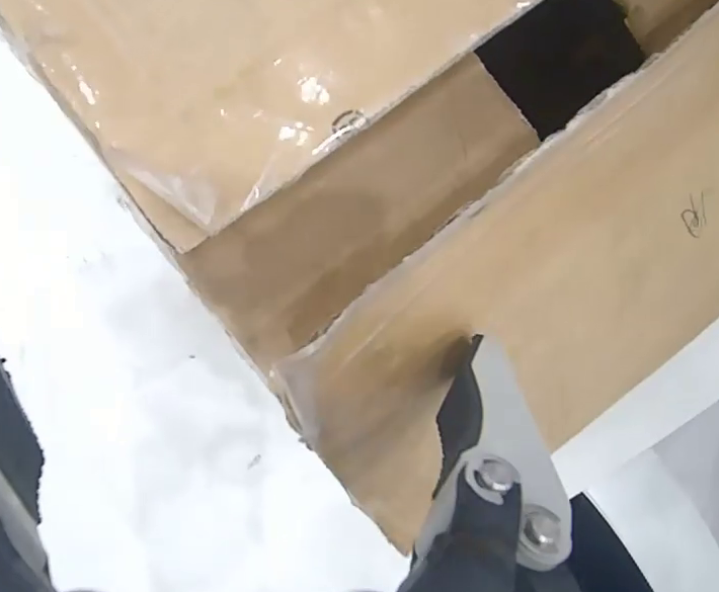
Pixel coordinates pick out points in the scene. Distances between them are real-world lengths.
Q: What's the length of the vector from the spot at (551, 227) to the spot at (128, 11)? No need to be exact.
A: approximately 140 millimeters
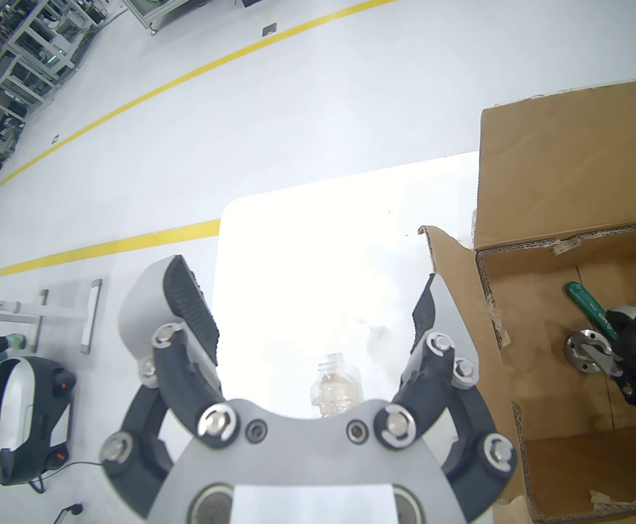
Q: What's the length of the vector from the spot at (526, 270) to the spot at (168, 56)? No need to be exact.
A: approximately 3051 millimeters
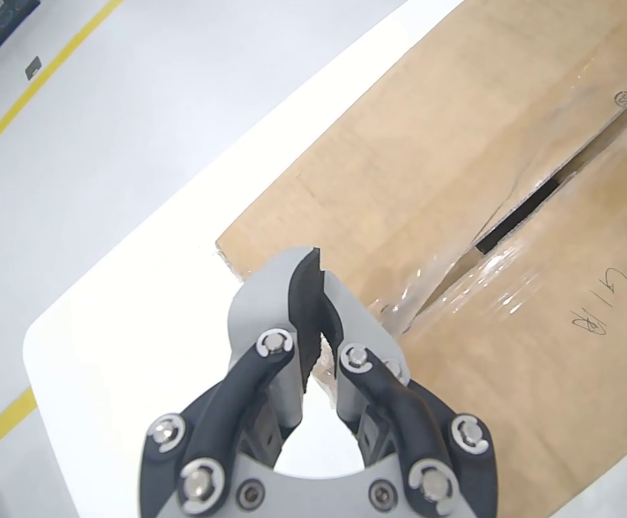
Q: What's the length of the vector from the spot at (66, 409) to the spot at (608, 256)? No need to be exact.
A: approximately 636 millimeters
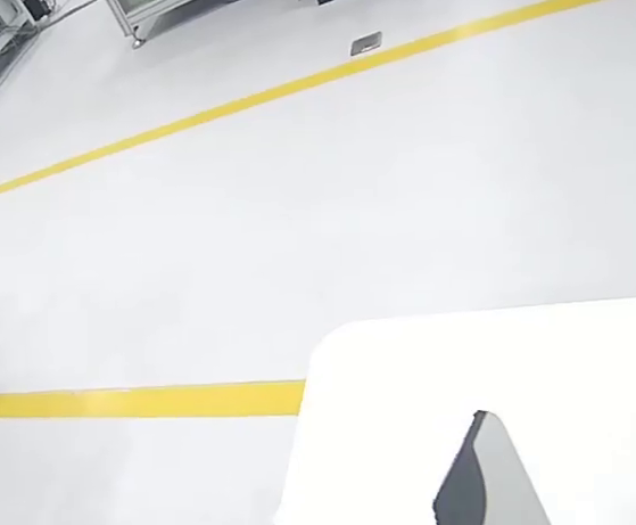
Q: What's the length of the vector from the spot at (147, 197) to the spot at (300, 292)? No need to be exact.
A: approximately 946 millimeters
